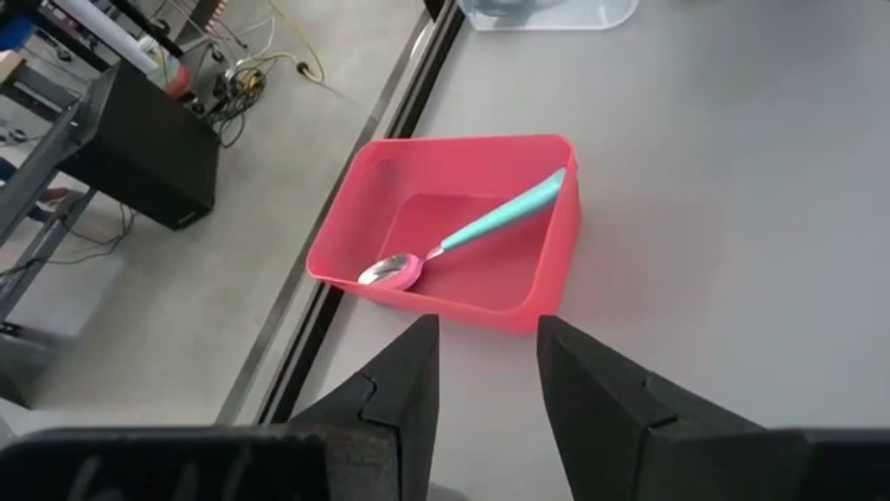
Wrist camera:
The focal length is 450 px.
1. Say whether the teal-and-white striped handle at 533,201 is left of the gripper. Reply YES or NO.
NO
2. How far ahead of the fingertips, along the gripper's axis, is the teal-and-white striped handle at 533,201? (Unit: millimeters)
207mm
